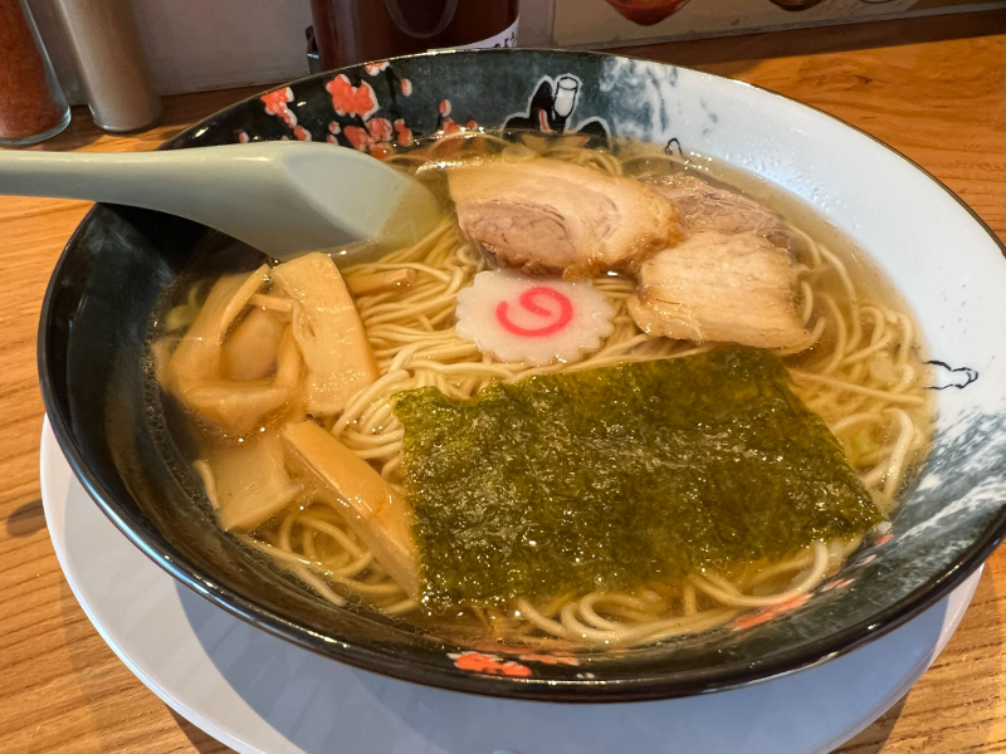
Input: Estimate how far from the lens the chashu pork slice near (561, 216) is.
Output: 26.4 centimetres
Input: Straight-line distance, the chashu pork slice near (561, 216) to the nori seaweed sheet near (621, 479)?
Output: 9.3 centimetres
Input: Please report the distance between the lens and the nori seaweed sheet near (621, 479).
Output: 20.1 centimetres
